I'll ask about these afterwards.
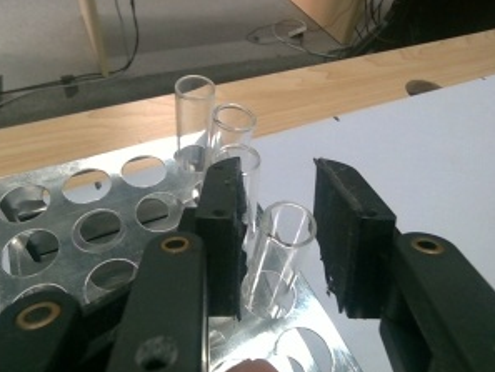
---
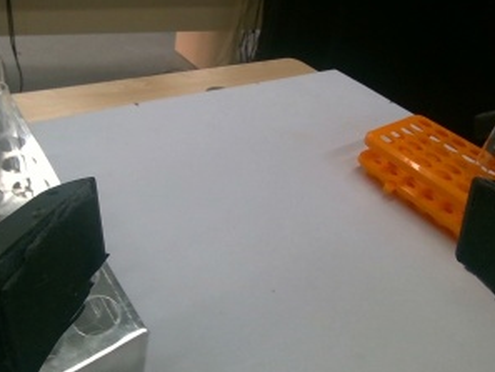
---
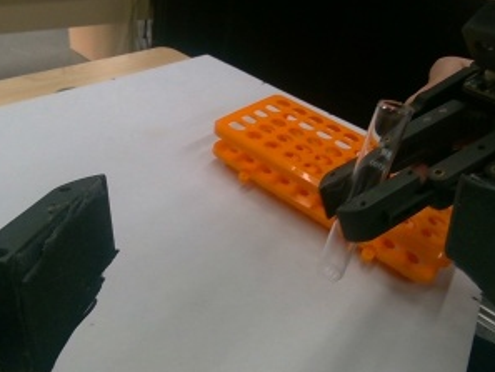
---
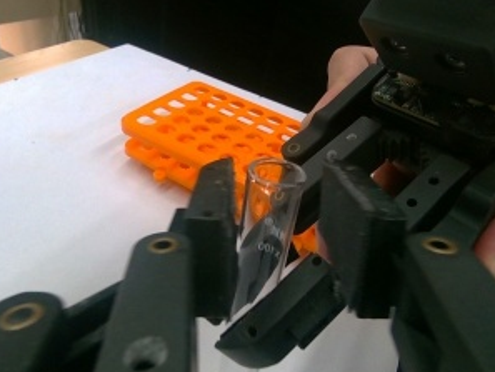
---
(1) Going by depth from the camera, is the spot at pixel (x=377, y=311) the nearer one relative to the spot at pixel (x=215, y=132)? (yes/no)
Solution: Yes
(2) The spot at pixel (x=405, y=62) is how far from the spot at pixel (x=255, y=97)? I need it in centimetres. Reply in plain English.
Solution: Somewhere around 38.8 cm.
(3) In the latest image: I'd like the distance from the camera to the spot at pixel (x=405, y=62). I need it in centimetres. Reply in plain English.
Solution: The spot at pixel (x=405, y=62) sits about 11.4 cm away.
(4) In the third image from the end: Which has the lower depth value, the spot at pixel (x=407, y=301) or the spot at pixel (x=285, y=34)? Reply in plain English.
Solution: Pretty sure it's the spot at pixel (x=407, y=301).
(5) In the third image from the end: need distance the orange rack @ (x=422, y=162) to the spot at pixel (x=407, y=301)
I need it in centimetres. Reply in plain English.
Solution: Best guess: 15.1 cm.
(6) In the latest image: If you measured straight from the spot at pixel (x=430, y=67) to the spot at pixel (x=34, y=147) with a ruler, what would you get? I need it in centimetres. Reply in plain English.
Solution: Roughly 35.4 cm in a straight line.
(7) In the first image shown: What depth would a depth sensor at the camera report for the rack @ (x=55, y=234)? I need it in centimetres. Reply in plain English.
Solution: Depth: 13.1 cm.
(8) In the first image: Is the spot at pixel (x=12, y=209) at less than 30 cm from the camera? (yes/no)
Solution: Yes
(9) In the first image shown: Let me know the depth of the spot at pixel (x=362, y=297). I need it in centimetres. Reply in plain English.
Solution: I'd estimate 8.1 cm.
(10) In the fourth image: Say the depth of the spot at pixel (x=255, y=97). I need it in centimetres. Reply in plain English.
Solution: 49.2 cm, roughly.
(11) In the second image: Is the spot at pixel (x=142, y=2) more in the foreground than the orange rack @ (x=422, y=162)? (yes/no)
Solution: No
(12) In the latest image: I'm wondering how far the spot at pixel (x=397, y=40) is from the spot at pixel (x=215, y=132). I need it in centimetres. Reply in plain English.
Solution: About 23.7 cm apart.
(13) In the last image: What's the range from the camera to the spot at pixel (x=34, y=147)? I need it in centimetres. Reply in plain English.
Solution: Maybe 34.5 cm.
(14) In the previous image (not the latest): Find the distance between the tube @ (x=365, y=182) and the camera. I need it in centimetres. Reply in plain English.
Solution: 17.1 cm from the camera.
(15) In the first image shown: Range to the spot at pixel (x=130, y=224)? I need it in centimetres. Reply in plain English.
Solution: It's roughly 13.7 cm from the lens.
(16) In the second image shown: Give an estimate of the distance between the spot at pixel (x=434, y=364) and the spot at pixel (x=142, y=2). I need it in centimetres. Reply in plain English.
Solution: I'd say 168.1 cm.
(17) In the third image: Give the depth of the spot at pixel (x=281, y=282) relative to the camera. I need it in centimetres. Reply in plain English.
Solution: The camera is 28.5 cm from the spot at pixel (x=281, y=282).
